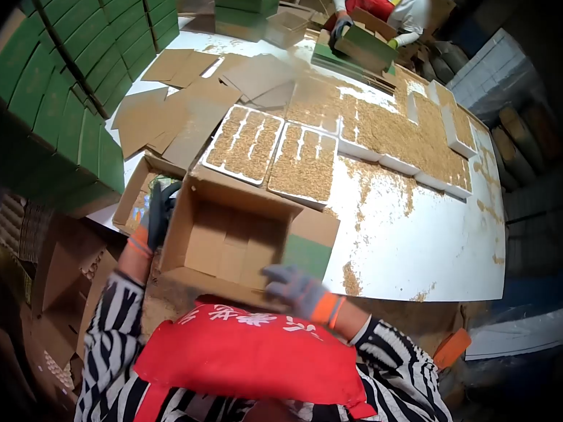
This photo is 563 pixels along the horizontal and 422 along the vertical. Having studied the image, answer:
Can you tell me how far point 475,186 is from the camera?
2.914ft

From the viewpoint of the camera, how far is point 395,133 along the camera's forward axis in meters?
0.730

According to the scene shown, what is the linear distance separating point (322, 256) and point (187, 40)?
117.5 cm

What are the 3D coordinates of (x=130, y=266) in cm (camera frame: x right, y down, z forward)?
(-26.7, 10.0, 31.7)

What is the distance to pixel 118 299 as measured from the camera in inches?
11.02

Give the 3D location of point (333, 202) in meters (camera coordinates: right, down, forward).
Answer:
(0.171, -0.026, 0.712)

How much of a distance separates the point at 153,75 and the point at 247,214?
2.586ft

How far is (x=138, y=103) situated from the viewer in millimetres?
677

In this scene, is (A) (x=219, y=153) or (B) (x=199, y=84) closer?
(A) (x=219, y=153)

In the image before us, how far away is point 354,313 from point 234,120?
0.621m

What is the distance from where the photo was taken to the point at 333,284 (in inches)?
25.29

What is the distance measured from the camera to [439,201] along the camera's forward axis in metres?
0.799

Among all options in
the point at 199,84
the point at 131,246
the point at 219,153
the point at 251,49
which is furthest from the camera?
the point at 251,49

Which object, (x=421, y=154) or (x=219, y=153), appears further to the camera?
(x=421, y=154)

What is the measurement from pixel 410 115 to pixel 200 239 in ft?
3.364

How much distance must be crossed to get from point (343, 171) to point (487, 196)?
3.369 feet

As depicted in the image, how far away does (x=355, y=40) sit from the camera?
0.718 m

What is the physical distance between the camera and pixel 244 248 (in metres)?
0.561

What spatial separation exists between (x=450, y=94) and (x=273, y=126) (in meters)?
1.221

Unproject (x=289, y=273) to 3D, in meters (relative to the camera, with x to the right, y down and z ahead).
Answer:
(0.013, 0.116, 0.399)

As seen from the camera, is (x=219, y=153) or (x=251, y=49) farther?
(x=251, y=49)

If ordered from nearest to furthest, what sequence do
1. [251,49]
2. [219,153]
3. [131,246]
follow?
[131,246] → [219,153] → [251,49]

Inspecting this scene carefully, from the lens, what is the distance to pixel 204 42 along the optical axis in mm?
815
